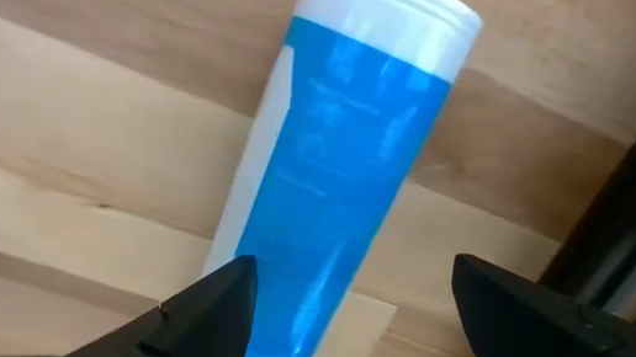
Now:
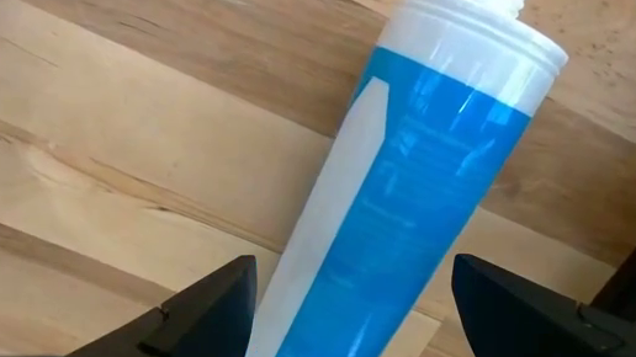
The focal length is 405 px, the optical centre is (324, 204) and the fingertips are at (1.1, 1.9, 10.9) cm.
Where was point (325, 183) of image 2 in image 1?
[241, 163]
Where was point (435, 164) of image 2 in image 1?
[356, 134]
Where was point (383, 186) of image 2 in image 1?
[301, 159]
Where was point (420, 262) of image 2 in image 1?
[351, 239]
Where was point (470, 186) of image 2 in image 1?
[394, 156]
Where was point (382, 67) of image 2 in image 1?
[296, 35]
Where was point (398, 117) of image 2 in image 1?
[313, 91]
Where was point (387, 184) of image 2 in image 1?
[306, 156]
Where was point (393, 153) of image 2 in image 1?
[311, 128]
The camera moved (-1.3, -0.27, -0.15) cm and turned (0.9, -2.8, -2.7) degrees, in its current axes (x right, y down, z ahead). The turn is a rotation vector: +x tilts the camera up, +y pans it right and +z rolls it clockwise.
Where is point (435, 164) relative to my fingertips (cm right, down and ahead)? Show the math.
Match in image 1: (356, 134)
Lens distortion: small
Without the rotation = (356, 134) rotated by (-0.9, 2.8, 2.7) degrees = (379, 142)
Shift in x = 379 - 435 = -56 px
Pixels from centre = 379 - 324 = 55 px
Depth = (focal length * move right - pixels from centre * move ahead) / shift = (405 * (-1.3) - 55 * (-0.15)) / (-56) = (-526.5 - (-8.25)) / (-56) = -518.25 / (-56) = 9.3 cm
Right of the camera = (x - centre x) * depth / focal length = (435 - 324) * 9.3 / 405 = 2.5 cm
Down from the camera = (y - centre y) * depth / focal length = (164 - 204) * 9.3 / 405 = -0.9 cm
Offset = (right, down, depth) - fingertips = (2.5, -0.9, 9.3) - (1.1, 1.9, 10.9) = (1.4, -2.8, -1.6) cm
Between the fingers? no
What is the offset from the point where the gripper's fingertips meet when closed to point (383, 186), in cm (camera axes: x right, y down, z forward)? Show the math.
Match in image 1: (301, 159)
Lens distortion: small
Without the rotation = (301, 159) rotated by (-0.9, 2.8, 2.7) degrees = (323, 165)
Shift in x = 323 - 383 = -60 px
Pixels from centre = 323 - 324 = -1 px
Depth = (focal length * move right - pixels from centre * move ahead) / shift = (405 * (-1.3) - (-1) * (-0.15)) / (-60) = (-526.5 - 0.15) / (-60) = -526.65 / (-60) = 8.8 cm
Right of the camera = (x - centre x) * depth / focal length = (383 - 324) * 8.8 / 405 = 1.3 cm
Down from the camera = (y - centre y) * depth / focal length = (186 - 204) * 8.8 / 405 = -0.4 cm
Offset = (right, down, depth) - fingertips = (1.3, -0.4, 8.8) - (1.1, 1.9, 10.9) = (0.2, -2.3, -2.1) cm
Between the fingers? no
